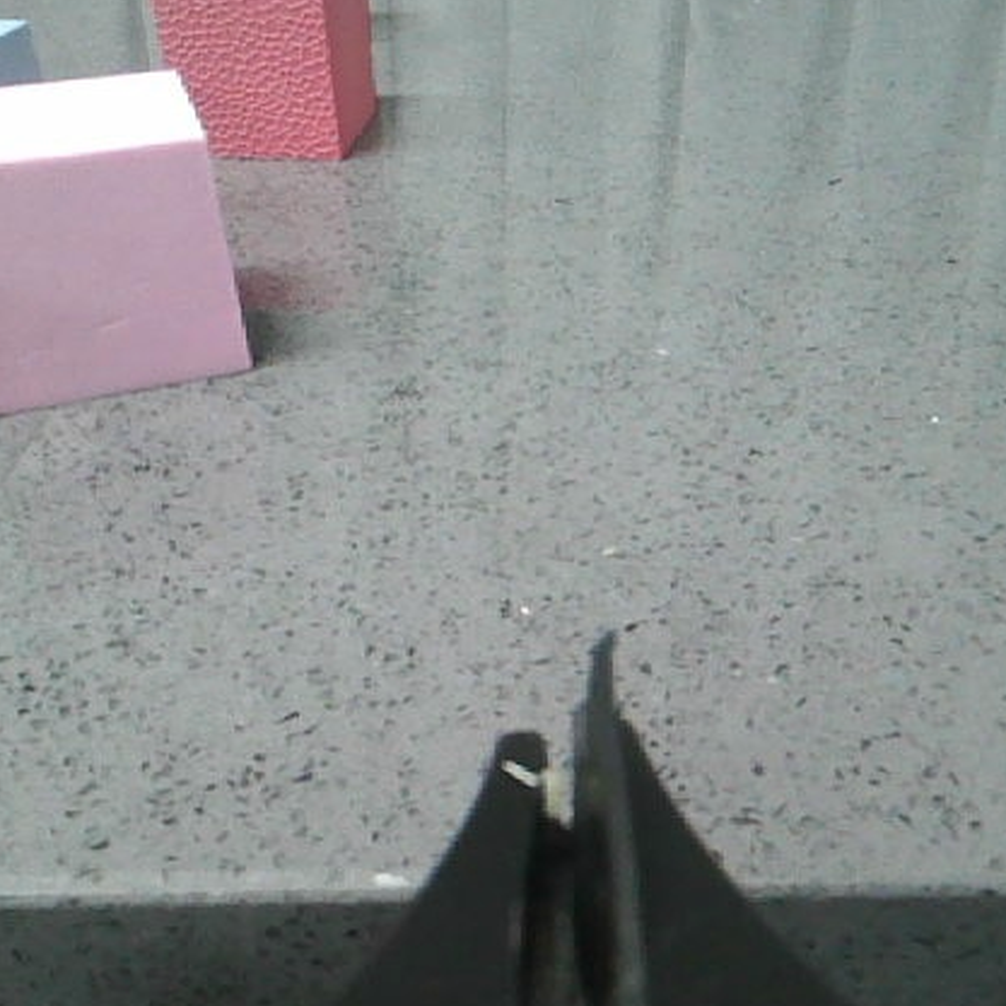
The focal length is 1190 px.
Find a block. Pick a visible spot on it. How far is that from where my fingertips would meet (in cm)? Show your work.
Where the fingertips would meet: at (577, 819), depth ≈ 11.7 cm
Block: at (63, 194), depth ≈ 26.5 cm
Forward = object depth − fingertip depth = 26.5 − 11.7 = 14.8 cm
Right of the fingertips ≈ -11.0 cm
Down from the fingertips ≈ -9.8 cm
Straight-line distance = √(forward² + right² + down²) = √(14.8² + (-11.0)² + (-9.8)²) = 20.9 cm
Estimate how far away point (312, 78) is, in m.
0.42
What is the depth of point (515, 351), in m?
0.31
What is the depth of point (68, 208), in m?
0.27
